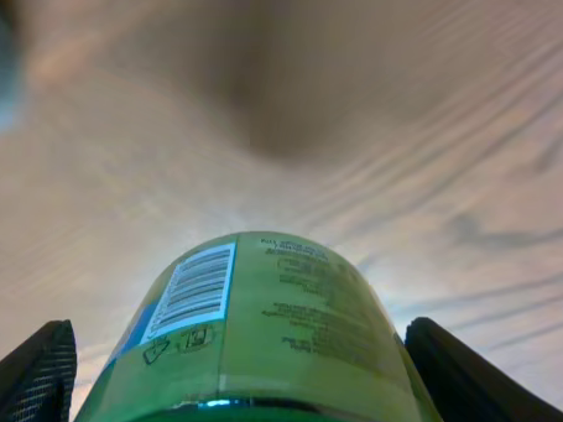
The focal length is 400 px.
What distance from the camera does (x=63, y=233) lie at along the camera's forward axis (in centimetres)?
24.2

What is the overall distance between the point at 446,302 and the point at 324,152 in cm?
11.3

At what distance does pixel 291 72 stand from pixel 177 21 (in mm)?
73

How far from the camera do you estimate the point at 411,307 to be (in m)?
0.244

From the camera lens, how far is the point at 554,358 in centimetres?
24.6

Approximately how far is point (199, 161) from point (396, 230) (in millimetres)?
122

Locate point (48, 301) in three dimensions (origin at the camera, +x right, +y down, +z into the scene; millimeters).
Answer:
(-151, 59, 247)

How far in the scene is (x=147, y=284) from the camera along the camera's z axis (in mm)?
245

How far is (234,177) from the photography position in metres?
0.237

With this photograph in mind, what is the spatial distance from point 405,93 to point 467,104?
34 millimetres

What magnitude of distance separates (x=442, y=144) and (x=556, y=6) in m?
0.090

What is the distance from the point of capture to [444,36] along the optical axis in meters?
0.226

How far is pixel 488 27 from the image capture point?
22.5cm

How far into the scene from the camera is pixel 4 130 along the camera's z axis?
0.235 meters

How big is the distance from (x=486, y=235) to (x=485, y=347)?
66 mm

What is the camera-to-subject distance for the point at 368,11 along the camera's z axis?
22.5 cm

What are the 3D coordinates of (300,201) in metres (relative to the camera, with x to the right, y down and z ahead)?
(0.010, -0.006, 0.238)

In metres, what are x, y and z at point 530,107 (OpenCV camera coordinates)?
(0.135, -0.057, 0.229)
